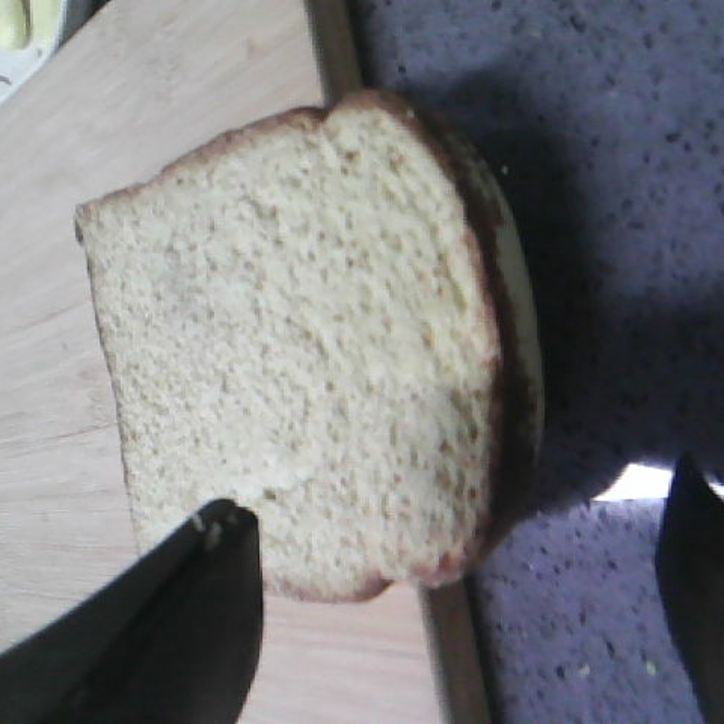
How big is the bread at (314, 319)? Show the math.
Physical span ~ 10.9 cm
Edge pixels: (275, 116), (368, 596)
Apparent span = sqrt((368 - 275)**2 + (596 - 116)**2) = 489 px
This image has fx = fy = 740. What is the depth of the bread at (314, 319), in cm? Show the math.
Depth = focal length * physical span / apparent span = 740 * 10.9 / 489 = 16.5 cm
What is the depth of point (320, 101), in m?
0.185
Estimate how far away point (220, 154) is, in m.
0.181
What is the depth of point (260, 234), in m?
0.175
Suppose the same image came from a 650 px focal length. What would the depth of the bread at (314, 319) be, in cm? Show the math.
Depth = focal length * physical span / apparent span = 650 * 10.9 / 489 = 14.5 cm
